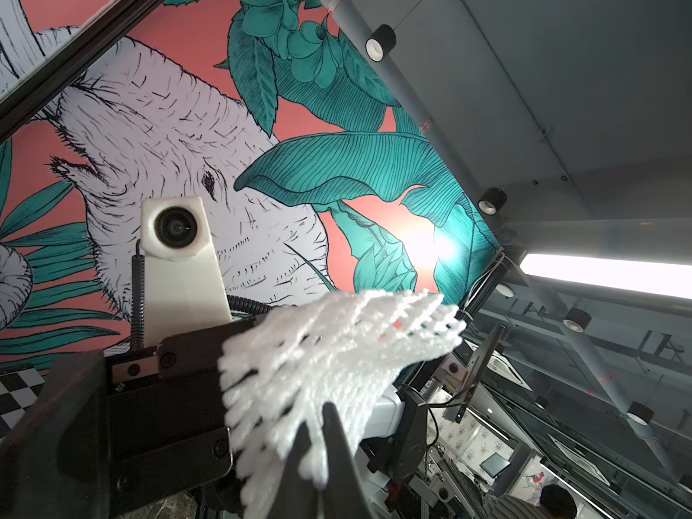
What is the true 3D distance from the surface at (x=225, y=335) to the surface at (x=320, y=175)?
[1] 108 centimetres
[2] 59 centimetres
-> 2
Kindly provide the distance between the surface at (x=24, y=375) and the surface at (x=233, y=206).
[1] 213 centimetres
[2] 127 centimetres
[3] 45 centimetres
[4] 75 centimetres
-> 3
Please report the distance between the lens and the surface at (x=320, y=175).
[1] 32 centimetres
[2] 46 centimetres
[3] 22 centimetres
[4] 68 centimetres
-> 4
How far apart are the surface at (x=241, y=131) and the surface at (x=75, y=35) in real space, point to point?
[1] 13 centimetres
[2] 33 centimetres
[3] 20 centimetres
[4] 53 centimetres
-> 2
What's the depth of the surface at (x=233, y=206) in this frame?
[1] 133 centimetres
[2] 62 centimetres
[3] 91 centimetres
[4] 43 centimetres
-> 2
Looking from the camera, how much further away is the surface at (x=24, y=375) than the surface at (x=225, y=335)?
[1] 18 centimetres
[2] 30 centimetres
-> 2
